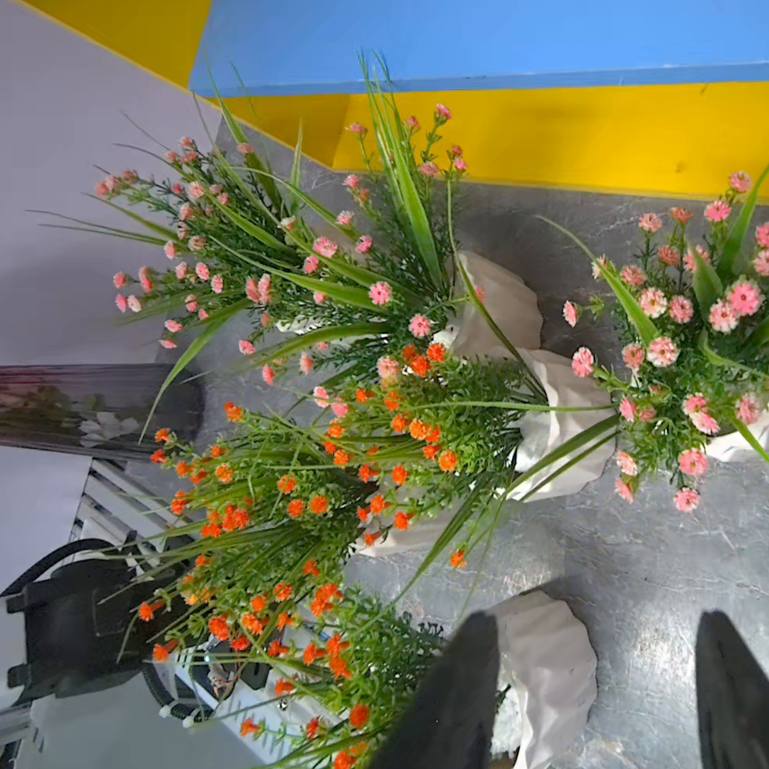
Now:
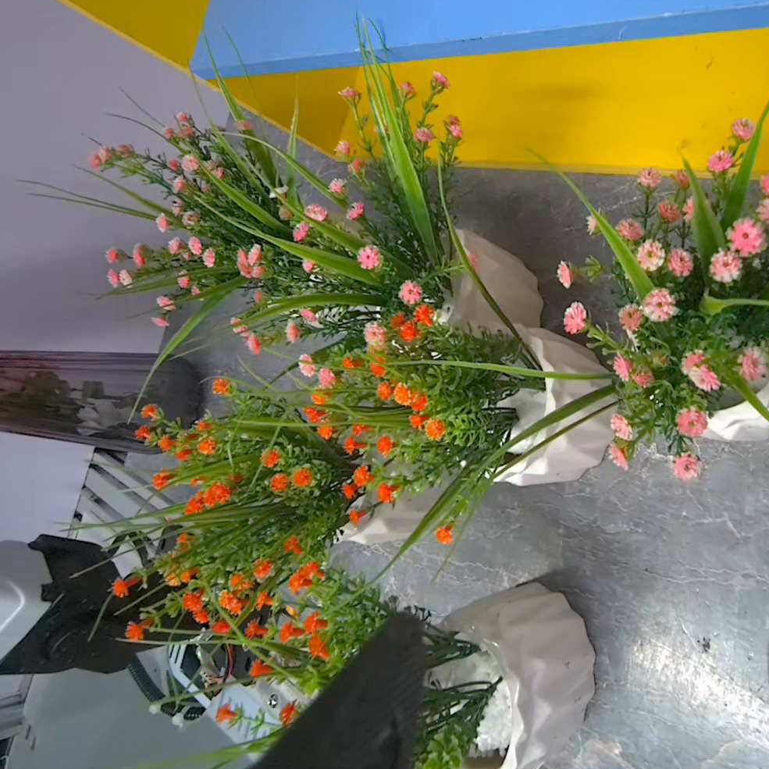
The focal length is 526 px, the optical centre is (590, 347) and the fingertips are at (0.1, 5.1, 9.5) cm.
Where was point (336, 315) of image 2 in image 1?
[346, 344]
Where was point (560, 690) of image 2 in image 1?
[565, 696]
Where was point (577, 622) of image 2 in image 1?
[579, 630]
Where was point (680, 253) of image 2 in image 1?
[681, 301]
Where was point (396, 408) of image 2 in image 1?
[410, 442]
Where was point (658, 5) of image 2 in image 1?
[658, 57]
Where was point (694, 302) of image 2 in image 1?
[693, 340]
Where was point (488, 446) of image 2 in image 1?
[495, 469]
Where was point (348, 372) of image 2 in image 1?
[361, 403]
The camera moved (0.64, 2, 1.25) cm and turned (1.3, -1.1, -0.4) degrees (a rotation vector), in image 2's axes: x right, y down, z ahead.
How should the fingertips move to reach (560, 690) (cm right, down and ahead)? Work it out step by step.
In image 1: (565, 696)
Lens distortion: small, but non-square pixels can throw off triangulation
Estimated depth ≈ 28.9 cm
Right of the camera ≈ -1.7 cm
Down from the camera ≈ 17.6 cm
Offset = (right, down, depth) - fingertips = (-1.7, 17.6, 28.9) - (0.1, 5.1, 9.5) = (-1.8, 12.5, 19.4) cm
If I closed now, would that point be between the fingertips? no
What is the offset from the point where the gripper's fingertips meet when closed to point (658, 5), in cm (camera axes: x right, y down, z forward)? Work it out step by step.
In image 1: (658, 57)
Lens distortion: small
Without the rotation = (658, 57) rotated by (-1.3, 1.1, 0.4) degrees = (669, 72)
Parallax in y = 72 - 5 = 67 px
Pixels from centre = 72 - 347 = -275 px
Depth = (focal length × move down - pixels from centre × move ahead) / parallax = (526 × 2 - (-275) × 1.25) / 67 = (1052 - (-343.75)) / 67 = 1395.75 / 67 = 20.8 cm
Right of the camera ≈ 2.7 cm
Down from the camera ≈ -12.6 cm
Offset = (right, down, depth) - fingertips = (2.7, -12.6, 20.8) - (0.1, 5.1, 9.5) = (2.6, -17.7, 11.3) cm
If I closed now, would that point be between the fingertips? no
